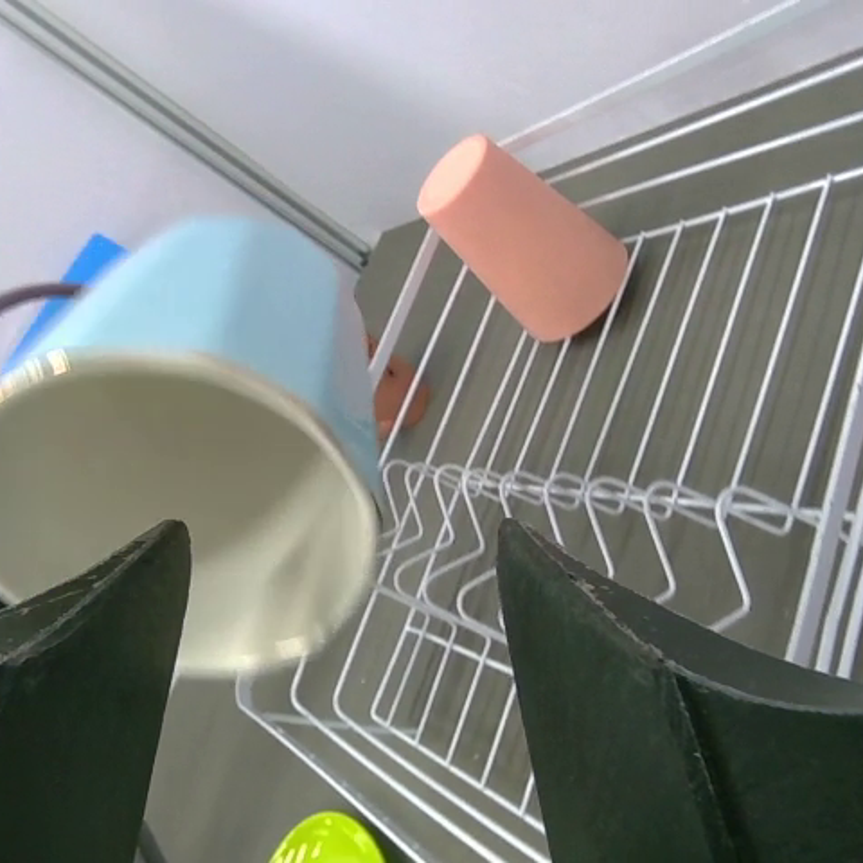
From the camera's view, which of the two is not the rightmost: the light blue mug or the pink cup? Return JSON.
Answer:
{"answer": "the light blue mug"}
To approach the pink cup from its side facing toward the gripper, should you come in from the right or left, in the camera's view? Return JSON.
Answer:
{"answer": "left"}
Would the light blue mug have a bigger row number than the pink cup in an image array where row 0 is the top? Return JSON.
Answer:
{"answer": "yes"}
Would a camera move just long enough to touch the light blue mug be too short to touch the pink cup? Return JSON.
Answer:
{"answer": "yes"}
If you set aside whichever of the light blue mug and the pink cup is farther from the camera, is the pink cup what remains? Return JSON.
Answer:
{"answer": "no"}
